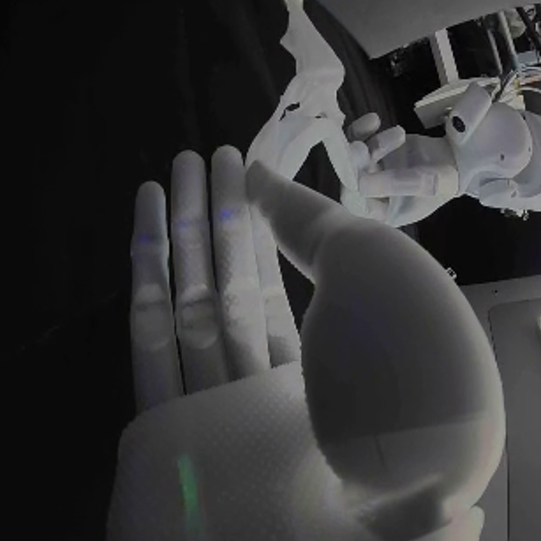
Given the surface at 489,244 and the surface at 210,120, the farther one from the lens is the surface at 489,244.
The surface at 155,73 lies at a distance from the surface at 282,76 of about 46.6 centimeters.
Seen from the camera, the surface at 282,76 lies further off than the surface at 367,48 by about 21.6 centimeters.
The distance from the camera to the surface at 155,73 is 40.3 centimeters.
